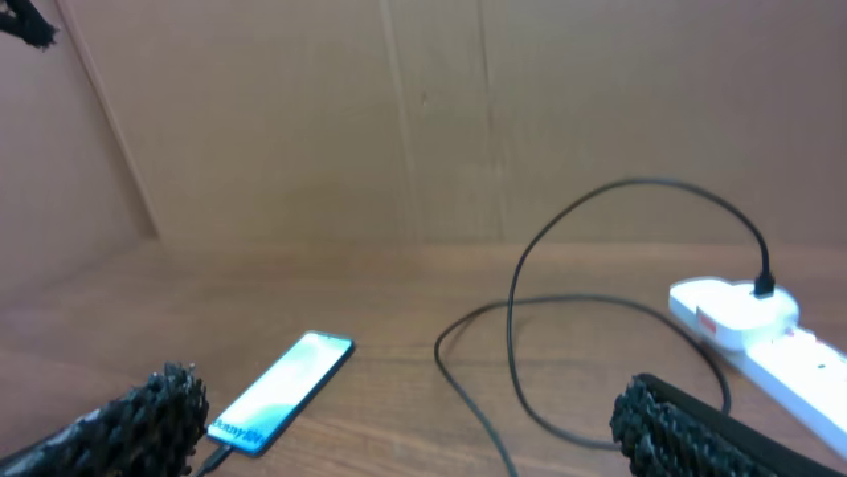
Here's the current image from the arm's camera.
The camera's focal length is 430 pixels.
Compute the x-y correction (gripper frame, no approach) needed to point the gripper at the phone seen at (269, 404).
left 0.152 m, then down 0.259 m
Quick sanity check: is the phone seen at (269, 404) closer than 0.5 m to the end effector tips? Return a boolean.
true
